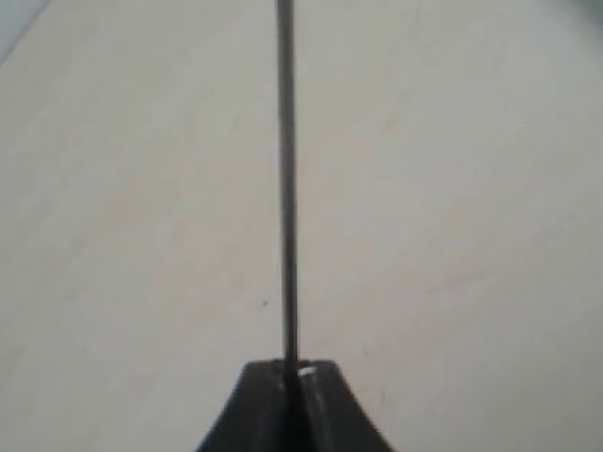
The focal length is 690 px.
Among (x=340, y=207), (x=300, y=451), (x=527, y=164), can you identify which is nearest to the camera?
(x=300, y=451)

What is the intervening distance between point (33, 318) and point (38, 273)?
22 millimetres

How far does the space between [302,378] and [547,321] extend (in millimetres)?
143

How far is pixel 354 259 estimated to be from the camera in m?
0.263

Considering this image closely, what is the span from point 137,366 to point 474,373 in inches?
5.69

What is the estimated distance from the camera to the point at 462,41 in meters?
0.262

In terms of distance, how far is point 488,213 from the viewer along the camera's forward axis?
9.57 inches

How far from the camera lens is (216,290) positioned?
28.9 cm

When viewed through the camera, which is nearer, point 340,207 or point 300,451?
point 300,451

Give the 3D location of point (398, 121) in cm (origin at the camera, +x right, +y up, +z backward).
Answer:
(3.7, 4.0, -26.7)

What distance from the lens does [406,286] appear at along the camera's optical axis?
25.1 cm

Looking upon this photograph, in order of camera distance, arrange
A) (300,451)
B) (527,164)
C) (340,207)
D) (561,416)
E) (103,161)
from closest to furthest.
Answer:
(300,451) < (561,416) < (527,164) < (340,207) < (103,161)

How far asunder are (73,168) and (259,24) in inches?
4.66

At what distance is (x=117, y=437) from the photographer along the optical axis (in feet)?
0.968

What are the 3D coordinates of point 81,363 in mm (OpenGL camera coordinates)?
(-100, -63, -314)

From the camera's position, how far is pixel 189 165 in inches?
12.23

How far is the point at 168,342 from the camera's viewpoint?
294 millimetres

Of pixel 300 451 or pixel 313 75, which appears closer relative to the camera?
pixel 300 451

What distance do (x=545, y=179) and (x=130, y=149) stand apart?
189mm

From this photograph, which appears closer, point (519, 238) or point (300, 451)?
point (300, 451)

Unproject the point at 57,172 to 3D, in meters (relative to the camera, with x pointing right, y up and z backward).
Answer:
(-0.124, 0.027, -0.350)

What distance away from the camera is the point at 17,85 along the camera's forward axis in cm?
37.9

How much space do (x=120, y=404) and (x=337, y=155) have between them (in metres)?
0.142
